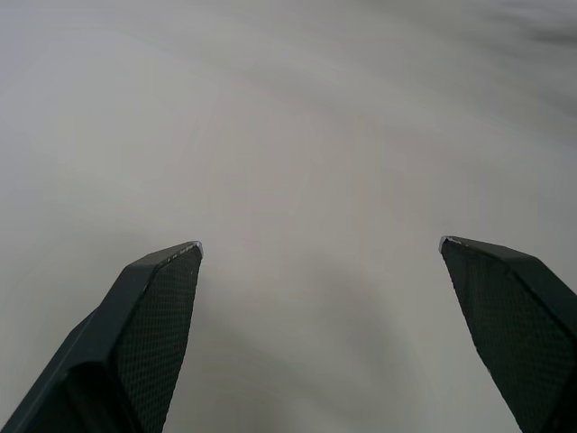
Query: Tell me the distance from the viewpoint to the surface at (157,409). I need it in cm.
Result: 6.8 centimetres
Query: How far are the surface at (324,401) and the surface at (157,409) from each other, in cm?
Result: 6.0 centimetres
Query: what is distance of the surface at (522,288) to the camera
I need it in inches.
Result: 2.7 inches
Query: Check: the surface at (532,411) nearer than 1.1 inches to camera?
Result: no
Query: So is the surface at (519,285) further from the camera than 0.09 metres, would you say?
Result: no
